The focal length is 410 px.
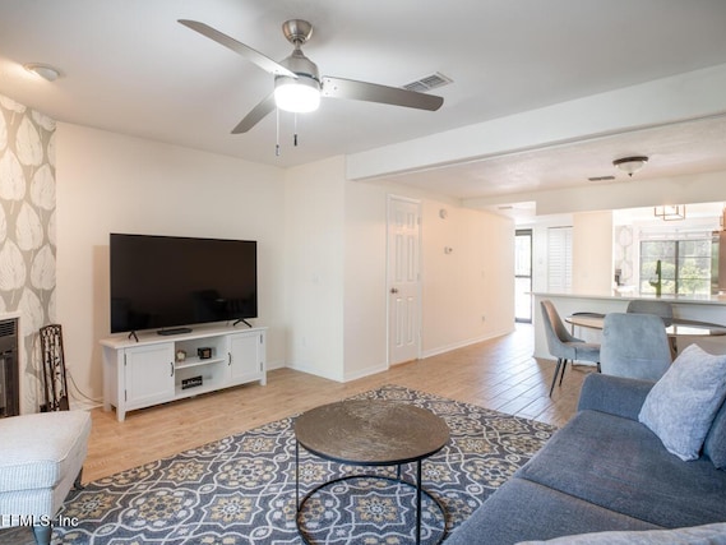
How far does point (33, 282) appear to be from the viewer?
3179mm

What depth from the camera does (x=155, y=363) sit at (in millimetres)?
3518

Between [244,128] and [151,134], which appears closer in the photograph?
[244,128]

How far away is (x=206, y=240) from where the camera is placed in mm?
4009

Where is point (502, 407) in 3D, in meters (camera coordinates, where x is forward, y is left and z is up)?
(3.79, -1.27, -1.24)

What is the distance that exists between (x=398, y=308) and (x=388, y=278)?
1.44 ft

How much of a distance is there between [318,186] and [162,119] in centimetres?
191

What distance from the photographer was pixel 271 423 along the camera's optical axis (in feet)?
10.9

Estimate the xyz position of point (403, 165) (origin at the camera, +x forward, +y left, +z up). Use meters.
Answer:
(4.11, -0.40, 1.08)

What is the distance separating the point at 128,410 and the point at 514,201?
5.53m

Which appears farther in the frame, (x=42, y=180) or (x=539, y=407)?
(x=539, y=407)

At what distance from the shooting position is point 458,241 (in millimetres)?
6561

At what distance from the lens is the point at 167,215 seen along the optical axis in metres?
4.06

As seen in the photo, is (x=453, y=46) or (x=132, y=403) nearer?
(x=453, y=46)

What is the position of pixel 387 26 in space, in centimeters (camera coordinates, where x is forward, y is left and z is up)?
(210, -12, 126)

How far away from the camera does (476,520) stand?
4.42 ft

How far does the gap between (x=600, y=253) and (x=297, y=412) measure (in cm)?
517

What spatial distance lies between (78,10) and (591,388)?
335 centimetres

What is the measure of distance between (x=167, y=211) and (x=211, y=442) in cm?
235

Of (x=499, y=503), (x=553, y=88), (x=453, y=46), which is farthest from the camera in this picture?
(x=553, y=88)

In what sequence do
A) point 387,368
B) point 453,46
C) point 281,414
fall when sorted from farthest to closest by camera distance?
point 387,368, point 281,414, point 453,46

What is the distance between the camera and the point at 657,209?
6.65 m

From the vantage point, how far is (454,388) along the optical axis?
172 inches
